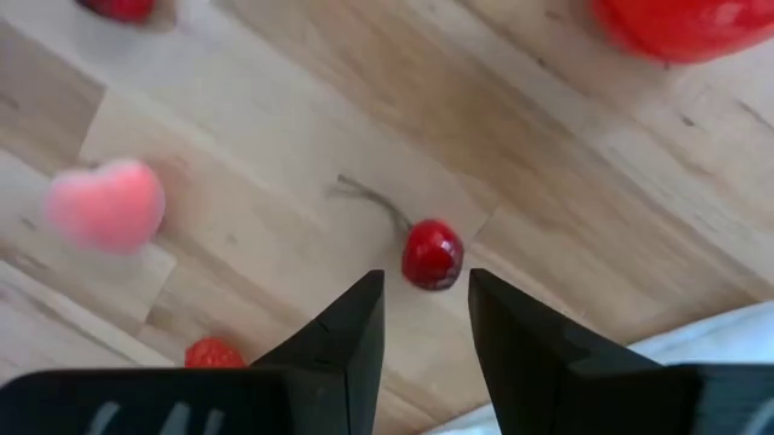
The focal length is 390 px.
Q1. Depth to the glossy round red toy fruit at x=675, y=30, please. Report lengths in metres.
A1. 0.095 metres.

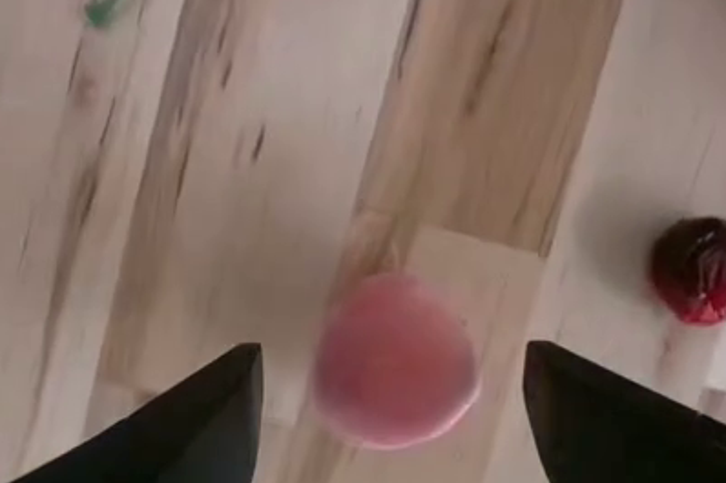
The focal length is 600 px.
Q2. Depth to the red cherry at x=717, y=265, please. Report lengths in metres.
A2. 0.118 metres.

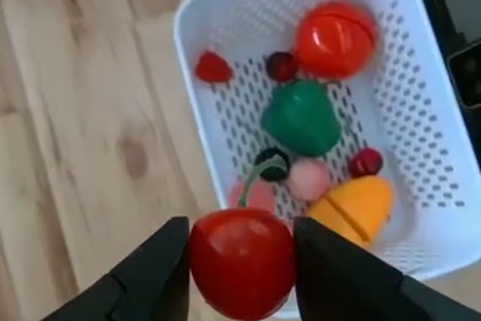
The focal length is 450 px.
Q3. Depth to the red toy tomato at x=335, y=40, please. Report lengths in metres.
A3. 0.302 metres.

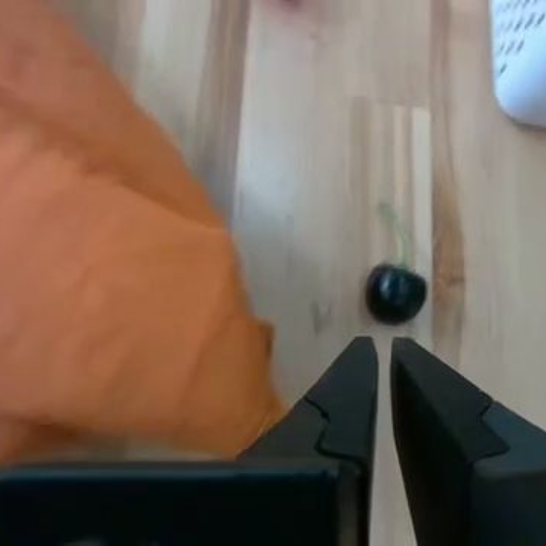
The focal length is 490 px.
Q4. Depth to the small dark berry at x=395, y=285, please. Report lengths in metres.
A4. 0.196 metres.

